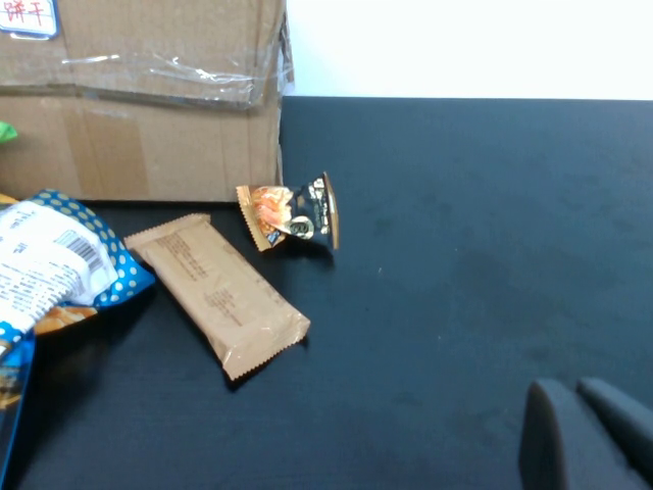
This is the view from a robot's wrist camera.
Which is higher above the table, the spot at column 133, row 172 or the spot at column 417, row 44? the spot at column 417, row 44
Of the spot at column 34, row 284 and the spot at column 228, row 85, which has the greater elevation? the spot at column 228, row 85
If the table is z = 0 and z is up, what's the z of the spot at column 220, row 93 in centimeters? 10.9 cm
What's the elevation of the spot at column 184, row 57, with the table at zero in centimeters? 13.3 cm
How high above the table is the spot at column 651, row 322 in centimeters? 0.0 cm
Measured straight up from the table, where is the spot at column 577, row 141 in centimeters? 0.0 cm
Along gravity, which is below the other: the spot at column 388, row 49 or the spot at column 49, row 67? the spot at column 388, row 49
